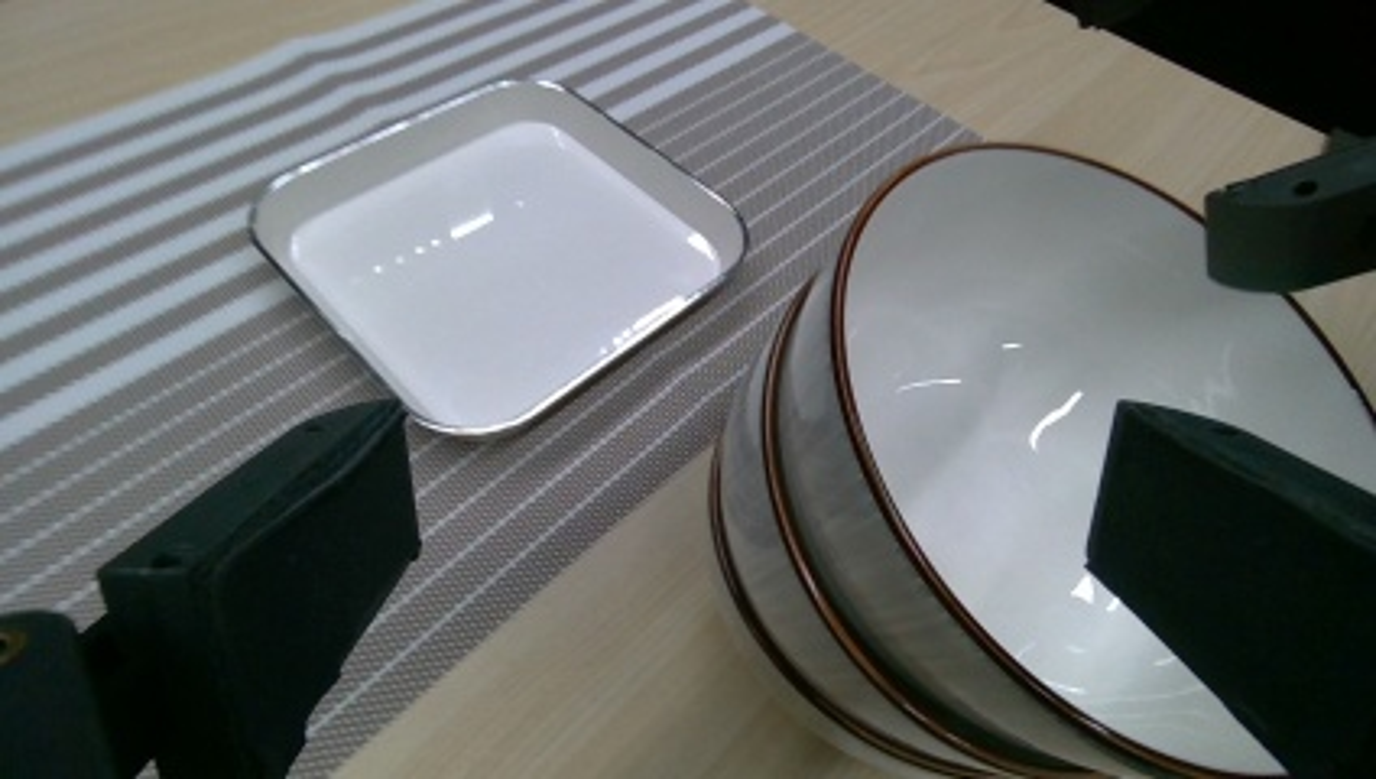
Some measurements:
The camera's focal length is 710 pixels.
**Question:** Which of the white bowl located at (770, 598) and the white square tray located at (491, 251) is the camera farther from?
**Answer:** The white square tray

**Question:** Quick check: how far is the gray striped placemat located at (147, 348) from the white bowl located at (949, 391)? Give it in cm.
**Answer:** 26.8 cm

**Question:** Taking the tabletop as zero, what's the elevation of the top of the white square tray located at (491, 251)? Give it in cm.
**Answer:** 1.5 cm

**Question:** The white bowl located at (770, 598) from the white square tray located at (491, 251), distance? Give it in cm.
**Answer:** 20.3 cm

